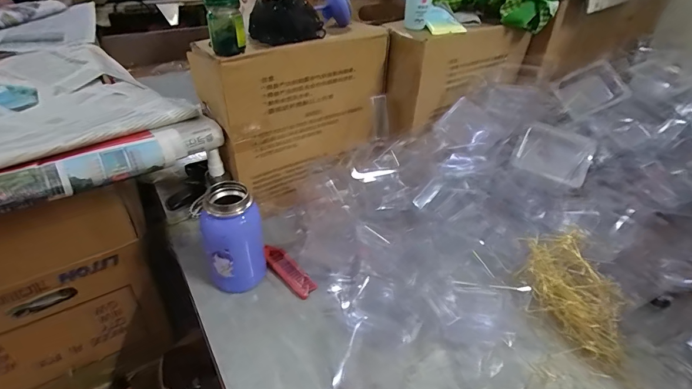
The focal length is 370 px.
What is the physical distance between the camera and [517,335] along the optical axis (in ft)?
1.510

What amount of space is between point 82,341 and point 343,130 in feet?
1.926

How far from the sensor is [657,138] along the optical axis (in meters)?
0.588

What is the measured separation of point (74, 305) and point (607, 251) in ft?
2.628

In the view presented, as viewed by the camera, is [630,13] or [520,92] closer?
[520,92]

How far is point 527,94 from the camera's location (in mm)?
612

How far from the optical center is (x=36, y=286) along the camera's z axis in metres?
0.518

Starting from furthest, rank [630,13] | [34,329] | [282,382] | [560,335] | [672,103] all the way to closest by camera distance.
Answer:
[630,13] > [672,103] > [34,329] > [560,335] > [282,382]

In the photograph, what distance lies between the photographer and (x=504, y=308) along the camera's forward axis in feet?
1.590

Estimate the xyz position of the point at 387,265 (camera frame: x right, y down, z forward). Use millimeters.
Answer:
(54, 95, 496)

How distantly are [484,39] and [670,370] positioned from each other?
51.5 cm

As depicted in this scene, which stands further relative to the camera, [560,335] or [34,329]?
[34,329]

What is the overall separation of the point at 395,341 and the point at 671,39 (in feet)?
2.909

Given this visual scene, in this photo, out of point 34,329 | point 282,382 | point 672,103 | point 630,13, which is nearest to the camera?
point 282,382

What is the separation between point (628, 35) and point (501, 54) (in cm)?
33.5

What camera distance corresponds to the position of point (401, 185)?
0.588 metres

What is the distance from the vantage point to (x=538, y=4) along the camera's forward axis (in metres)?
0.623

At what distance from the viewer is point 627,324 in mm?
489

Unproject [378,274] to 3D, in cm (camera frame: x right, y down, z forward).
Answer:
(4.2, 10.5, 48.8)

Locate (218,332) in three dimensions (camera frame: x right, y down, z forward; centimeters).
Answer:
(-16.1, 17.3, 45.0)

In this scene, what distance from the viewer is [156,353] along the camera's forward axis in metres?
0.712

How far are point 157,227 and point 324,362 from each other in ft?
1.219

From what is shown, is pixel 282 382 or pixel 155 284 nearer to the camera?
pixel 282 382
